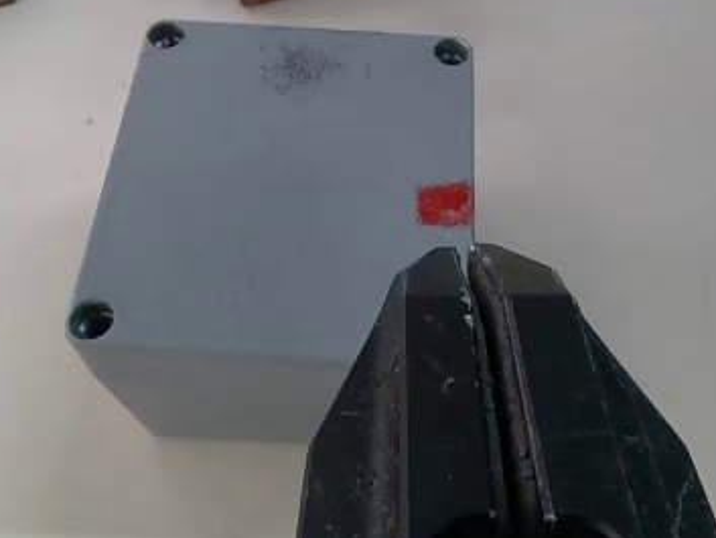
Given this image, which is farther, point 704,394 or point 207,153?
point 704,394

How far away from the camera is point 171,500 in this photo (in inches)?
7.11

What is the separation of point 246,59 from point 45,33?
0.11 metres

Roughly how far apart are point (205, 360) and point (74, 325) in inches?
0.92

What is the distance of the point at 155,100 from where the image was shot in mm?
162

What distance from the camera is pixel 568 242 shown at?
0.21 metres

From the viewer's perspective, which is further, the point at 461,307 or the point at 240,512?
the point at 240,512

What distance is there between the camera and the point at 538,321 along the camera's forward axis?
0.241 ft

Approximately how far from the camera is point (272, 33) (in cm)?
17.1

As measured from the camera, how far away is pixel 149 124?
0.521 ft

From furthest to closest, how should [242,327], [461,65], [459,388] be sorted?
[461,65]
[242,327]
[459,388]

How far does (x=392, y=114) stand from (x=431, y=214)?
0.02 m

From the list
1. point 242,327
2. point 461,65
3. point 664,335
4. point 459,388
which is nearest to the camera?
point 459,388

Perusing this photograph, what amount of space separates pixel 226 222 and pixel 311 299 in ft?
0.07

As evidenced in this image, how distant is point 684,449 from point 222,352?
0.09 m

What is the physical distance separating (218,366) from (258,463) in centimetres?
5.0

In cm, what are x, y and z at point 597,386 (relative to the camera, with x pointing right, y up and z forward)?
(2.0, -1.0, 6.8)

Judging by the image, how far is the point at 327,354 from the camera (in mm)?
137

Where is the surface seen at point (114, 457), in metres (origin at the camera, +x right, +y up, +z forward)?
(-0.054, -0.042, 0.185)

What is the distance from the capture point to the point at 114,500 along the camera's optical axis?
18.1 cm

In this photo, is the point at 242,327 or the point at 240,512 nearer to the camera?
the point at 242,327

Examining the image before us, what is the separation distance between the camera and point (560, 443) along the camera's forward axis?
6.2 cm

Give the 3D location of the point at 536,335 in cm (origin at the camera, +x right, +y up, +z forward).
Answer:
(1.6, -0.6, 7.2)
